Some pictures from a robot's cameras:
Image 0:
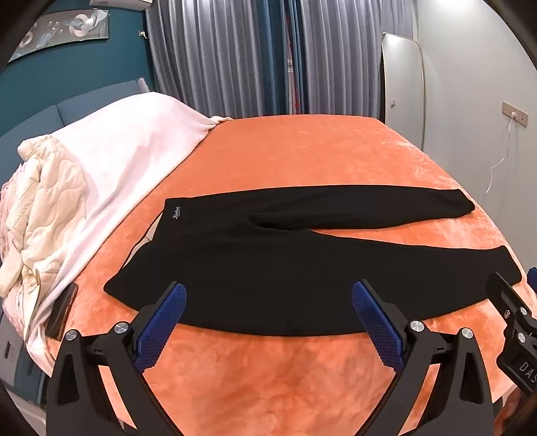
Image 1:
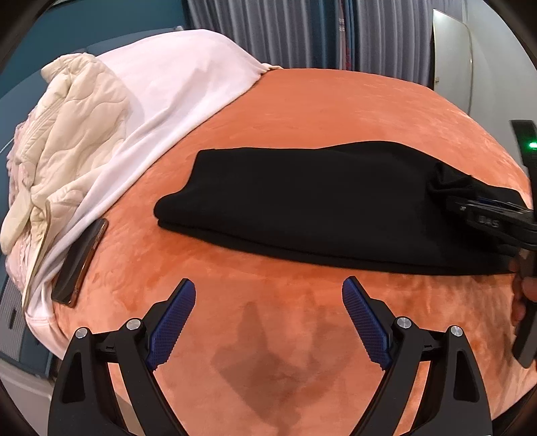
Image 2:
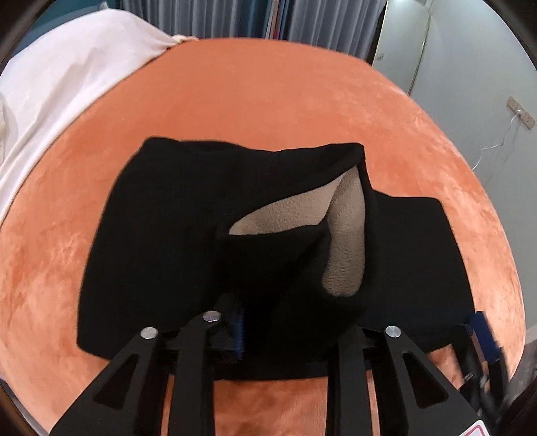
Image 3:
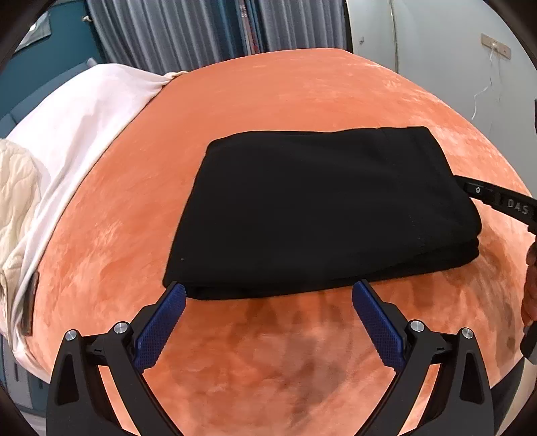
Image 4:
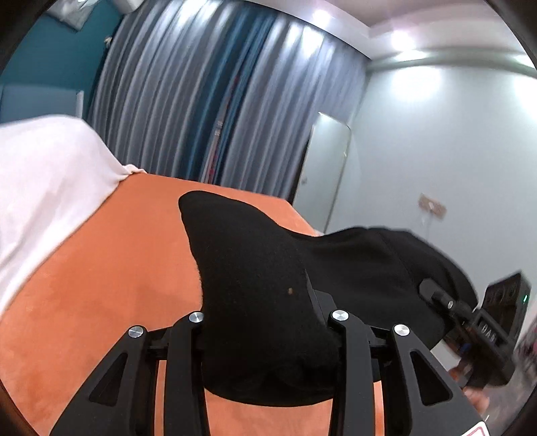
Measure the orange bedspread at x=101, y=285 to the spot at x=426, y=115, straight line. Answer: 220.1 centimetres
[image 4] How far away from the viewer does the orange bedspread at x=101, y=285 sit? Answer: 33.8 centimetres
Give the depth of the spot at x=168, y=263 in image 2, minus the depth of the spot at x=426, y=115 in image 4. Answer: -105.9 centimetres
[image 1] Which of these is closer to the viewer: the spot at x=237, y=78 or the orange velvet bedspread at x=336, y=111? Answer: The orange velvet bedspread at x=336, y=111
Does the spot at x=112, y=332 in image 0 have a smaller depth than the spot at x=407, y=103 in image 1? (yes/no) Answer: Yes
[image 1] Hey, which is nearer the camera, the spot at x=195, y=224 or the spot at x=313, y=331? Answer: The spot at x=313, y=331
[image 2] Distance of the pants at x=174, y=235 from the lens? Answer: 14.8 centimetres
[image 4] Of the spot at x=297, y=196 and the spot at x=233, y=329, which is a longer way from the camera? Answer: The spot at x=297, y=196
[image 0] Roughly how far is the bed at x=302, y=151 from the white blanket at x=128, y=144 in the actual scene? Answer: 64.5 centimetres
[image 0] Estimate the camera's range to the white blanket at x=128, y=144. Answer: 58.7 centimetres
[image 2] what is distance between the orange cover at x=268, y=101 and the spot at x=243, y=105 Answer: 5.1 centimetres
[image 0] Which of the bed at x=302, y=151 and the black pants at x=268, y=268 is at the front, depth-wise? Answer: The black pants
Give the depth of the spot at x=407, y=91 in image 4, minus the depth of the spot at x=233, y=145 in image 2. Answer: 117.3 centimetres
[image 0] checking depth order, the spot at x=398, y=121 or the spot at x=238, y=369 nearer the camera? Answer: The spot at x=238, y=369
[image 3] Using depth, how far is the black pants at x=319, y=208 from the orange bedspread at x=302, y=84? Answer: 46.4 centimetres
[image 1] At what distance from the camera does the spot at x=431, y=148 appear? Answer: 29.3 centimetres
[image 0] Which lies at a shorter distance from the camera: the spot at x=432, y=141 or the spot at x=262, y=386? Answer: The spot at x=262, y=386
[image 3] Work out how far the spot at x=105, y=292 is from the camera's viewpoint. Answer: 17.5 centimetres
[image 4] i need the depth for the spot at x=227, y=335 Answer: 6.9 centimetres
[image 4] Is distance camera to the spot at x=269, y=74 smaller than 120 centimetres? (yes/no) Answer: No
